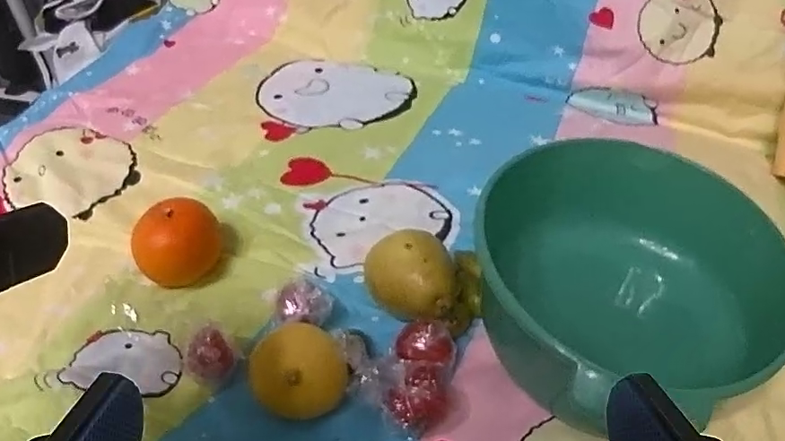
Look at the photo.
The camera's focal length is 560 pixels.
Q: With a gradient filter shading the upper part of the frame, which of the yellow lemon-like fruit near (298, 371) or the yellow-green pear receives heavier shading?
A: The yellow-green pear
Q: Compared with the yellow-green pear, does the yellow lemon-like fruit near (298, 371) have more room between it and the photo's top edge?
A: Yes
